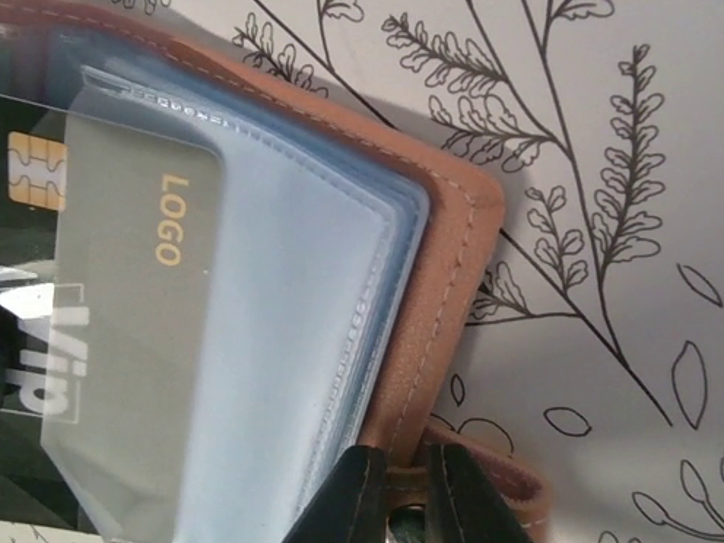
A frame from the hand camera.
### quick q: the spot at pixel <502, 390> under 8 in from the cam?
Yes

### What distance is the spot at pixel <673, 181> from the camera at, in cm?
6.8 cm

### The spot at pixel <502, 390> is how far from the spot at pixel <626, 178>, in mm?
35 mm

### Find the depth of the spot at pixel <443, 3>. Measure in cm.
7.6 cm

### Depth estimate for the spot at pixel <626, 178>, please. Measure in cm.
7.1 cm

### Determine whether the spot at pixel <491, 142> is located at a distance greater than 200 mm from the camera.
No

